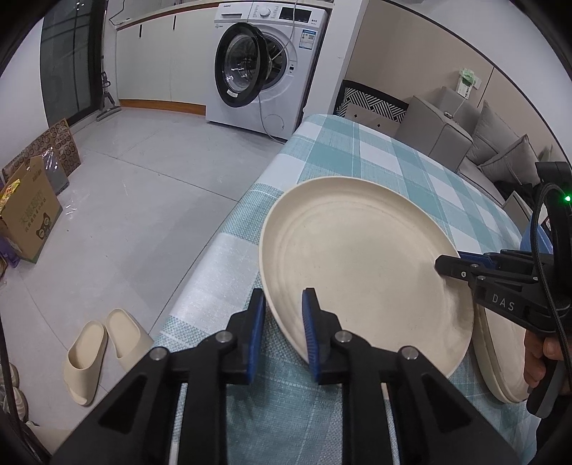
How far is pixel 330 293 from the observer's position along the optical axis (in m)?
0.15

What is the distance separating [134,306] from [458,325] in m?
0.72

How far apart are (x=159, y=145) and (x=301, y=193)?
122.7 cm

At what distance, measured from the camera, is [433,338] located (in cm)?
13.3

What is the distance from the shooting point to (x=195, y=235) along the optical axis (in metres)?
0.72

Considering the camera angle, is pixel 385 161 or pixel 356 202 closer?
pixel 356 202

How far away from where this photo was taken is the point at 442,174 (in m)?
0.38

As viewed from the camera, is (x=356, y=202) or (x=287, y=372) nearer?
(x=287, y=372)

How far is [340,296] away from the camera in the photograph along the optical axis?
14.9 centimetres

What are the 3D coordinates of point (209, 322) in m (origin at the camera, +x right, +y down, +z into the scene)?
(-0.046, 0.052, 0.123)

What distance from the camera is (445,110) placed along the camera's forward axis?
102.0 centimetres

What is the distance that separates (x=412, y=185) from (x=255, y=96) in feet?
2.84

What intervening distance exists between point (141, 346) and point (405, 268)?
0.60 metres

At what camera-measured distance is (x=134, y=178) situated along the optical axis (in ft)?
2.75

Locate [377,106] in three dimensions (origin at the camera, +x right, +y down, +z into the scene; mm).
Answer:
(697, -977, 1320)

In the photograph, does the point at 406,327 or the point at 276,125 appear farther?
the point at 276,125

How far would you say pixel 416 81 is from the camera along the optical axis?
3.477ft
